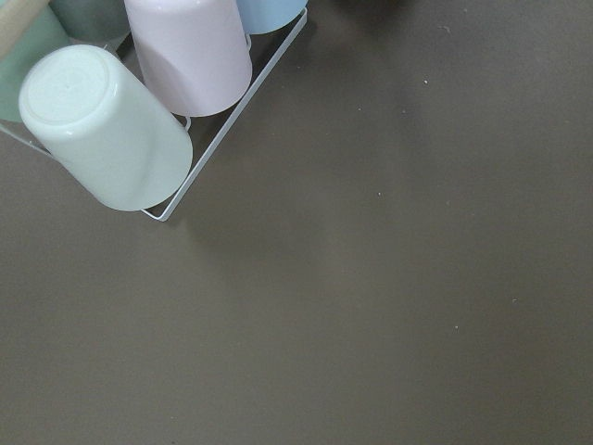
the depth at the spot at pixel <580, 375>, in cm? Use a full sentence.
The photo places the spot at pixel <580, 375> at a depth of 35.3 centimetres.
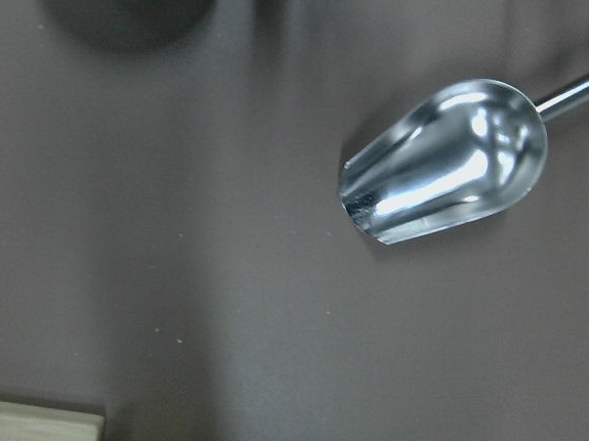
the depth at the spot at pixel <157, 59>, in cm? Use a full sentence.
The photo places the spot at pixel <157, 59> at a depth of 35.7 centimetres.
